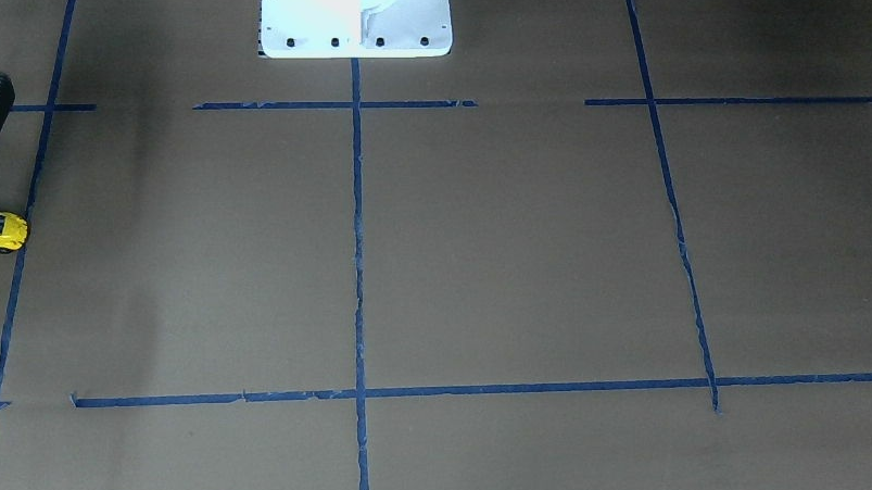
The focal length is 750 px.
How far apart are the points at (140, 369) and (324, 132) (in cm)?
37.8
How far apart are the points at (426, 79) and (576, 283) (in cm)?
35.1
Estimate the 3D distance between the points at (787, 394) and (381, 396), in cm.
46.1
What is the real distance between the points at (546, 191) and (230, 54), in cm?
46.5
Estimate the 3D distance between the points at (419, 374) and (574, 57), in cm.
52.0
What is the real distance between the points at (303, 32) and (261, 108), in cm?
13.1
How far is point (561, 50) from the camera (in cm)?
105.7
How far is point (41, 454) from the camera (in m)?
0.791
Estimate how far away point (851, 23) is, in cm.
109.7
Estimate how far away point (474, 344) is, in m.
0.864
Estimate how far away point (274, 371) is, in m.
0.843
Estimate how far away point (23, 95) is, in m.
0.983
